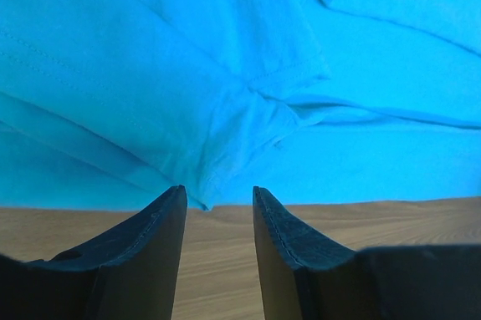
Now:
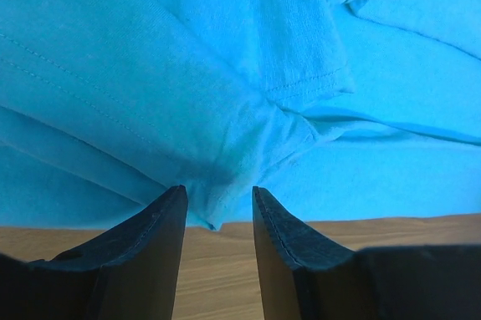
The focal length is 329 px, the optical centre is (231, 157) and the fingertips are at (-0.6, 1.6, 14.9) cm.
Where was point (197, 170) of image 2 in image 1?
[187, 154]
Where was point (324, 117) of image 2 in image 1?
[306, 104]
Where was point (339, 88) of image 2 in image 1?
[315, 74]
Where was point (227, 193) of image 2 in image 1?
[216, 174]
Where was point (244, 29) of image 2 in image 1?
[223, 25]
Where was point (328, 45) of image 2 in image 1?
[301, 36]
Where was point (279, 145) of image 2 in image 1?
[262, 129]
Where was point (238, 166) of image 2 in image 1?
[225, 149]
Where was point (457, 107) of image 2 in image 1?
[438, 91]
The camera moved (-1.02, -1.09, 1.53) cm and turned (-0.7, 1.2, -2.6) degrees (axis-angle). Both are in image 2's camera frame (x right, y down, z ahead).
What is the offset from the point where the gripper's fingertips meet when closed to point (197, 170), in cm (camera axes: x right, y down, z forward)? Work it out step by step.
In image 1: (187, 154)
Lens distortion: small
Without the rotation = (187, 154) rotated by (0.7, -1.2, 2.6) degrees = (180, 148)
Shift in y = 148 − 170 = -22 px
Pixels from centre = 148 − 157 = -9 px
Depth = (focal length × move down − pixels from centre × move ahead) ÷ shift = (329 × (-1.09) − (-9) × 1.53) ÷ (-22) = (-358.61 − (-13.77)) ÷ (-22) = -344.84 ÷ (-22) = 15.7 cm
Right of the camera = (x − centre x) × depth ÷ focal length = (197 − 231) × 15.7 ÷ 329 = -1.6 cm
Down from the camera = (y − centre y) × depth ÷ focal length = (170 − 157) × 15.7 ÷ 329 = 0.6 cm
Offset = (right, down, depth) − fingertips = (-1.6, 0.6, 15.7) − (-0.6, 1.6, 14.9) = (-1.0, -1.0, 0.8) cm
Between the fingers? maybe
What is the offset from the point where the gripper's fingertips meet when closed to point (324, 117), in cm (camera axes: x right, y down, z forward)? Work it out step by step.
In image 1: (306, 104)
Lens distortion: small
Without the rotation = (306, 104) rotated by (0.7, -1.2, 2.6) degrees = (301, 103)
Shift in x = 301 − 324 = -23 px
Pixels from centre = 301 − 231 = 70 px
Depth = (focal length × move right − pixels from centre × move ahead) ÷ shift = (329 × (-1.02) − 70 × 1.53) ÷ (-23) = (-335.58 − 107.1) ÷ (-23) = -442.68 ÷ (-23) = 19.2 cm
Right of the camera = (x − centre x) × depth ÷ focal length = (324 − 231) × 19.2 ÷ 329 = 5.4 cm
Down from the camera = (y − centre y) × depth ÷ focal length = (117 − 157) × 19.2 ÷ 329 = -2.3 cm
Offset = (right, down, depth) − fingertips = (5.4, -2.3, 19.2) − (-0.6, 1.6, 14.9) = (6.0, -3.9, 4.3) cm
Between the fingers? no
